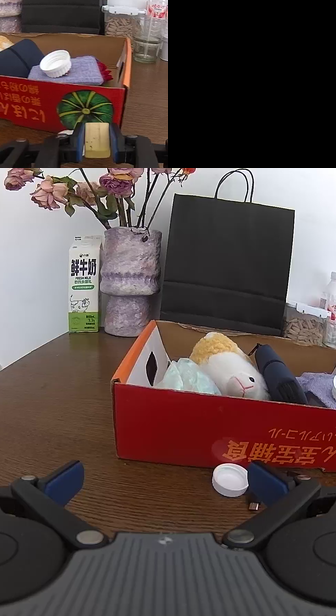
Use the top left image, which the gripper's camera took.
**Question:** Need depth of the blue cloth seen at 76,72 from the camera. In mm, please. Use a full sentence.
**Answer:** Relative to the camera, the blue cloth seen at 76,72 sits at a depth of 260 millimetres.

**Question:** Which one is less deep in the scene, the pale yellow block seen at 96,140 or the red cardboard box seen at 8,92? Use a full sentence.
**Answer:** Of the pale yellow block seen at 96,140 and the red cardboard box seen at 8,92, the shallower in depth is the pale yellow block.

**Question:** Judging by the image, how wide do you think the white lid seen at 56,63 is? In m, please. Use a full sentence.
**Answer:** From the image, the width of the white lid seen at 56,63 is estimated at 0.04 metres.

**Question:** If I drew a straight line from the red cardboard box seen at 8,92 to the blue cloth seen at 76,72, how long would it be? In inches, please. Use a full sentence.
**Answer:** A straight line from the red cardboard box seen at 8,92 to the blue cloth seen at 76,72 would be 4 inches long.

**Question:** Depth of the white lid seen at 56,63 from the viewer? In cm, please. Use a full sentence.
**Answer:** The camera sees the white lid seen at 56,63 at a depth of 24 centimetres.

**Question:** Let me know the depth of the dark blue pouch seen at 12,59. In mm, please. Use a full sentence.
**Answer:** The camera sees the dark blue pouch seen at 12,59 at a depth of 259 millimetres.

